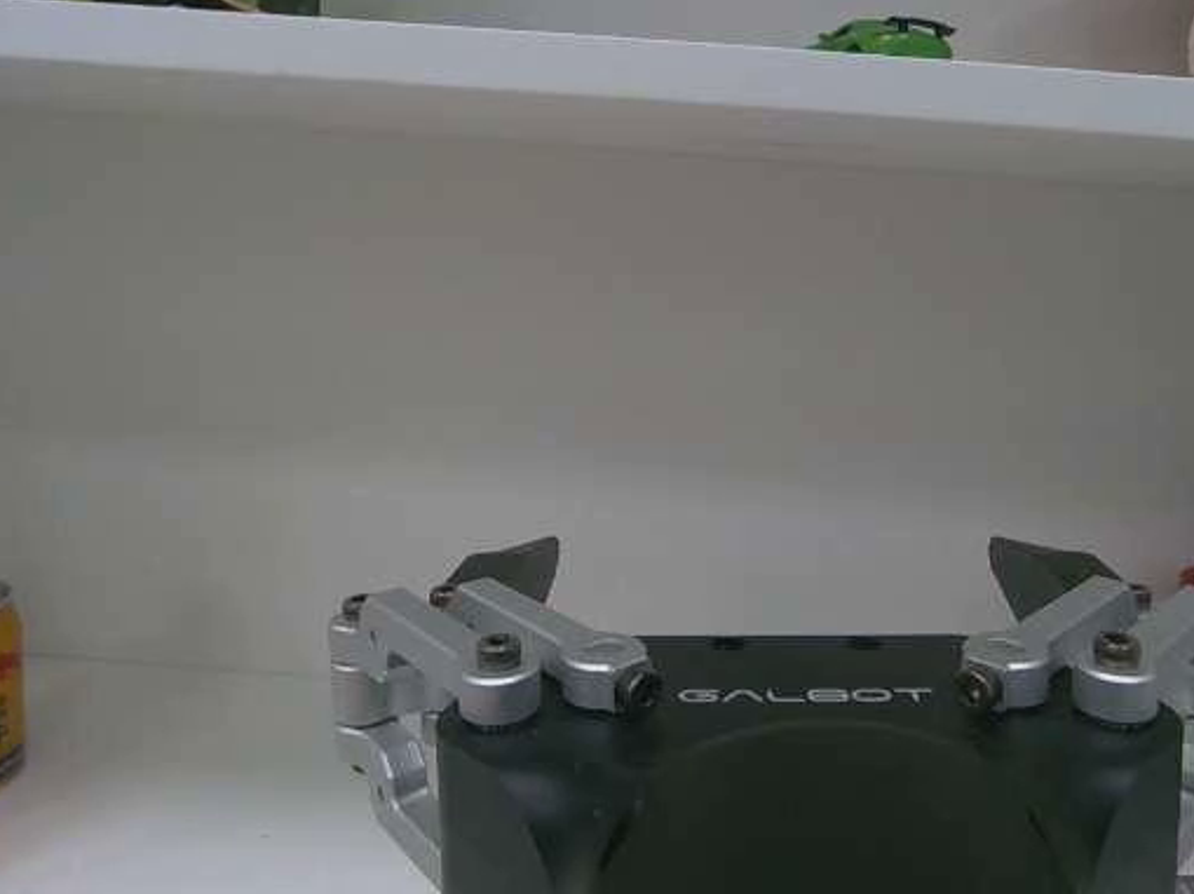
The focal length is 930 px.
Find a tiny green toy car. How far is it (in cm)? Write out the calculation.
Location: (894, 36)
Opposite edges: (835, 31), (947, 39)
Size in the image = sqrt((947 - 835)^2 + (39 - 31)^2) = 112 px
Real size: about 4.3 cm
Depth = focal length * real size / size in the image = 930 * 4.3 / 112 = 35.7 cm
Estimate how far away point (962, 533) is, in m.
0.539
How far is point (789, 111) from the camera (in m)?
0.281
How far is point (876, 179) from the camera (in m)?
0.510
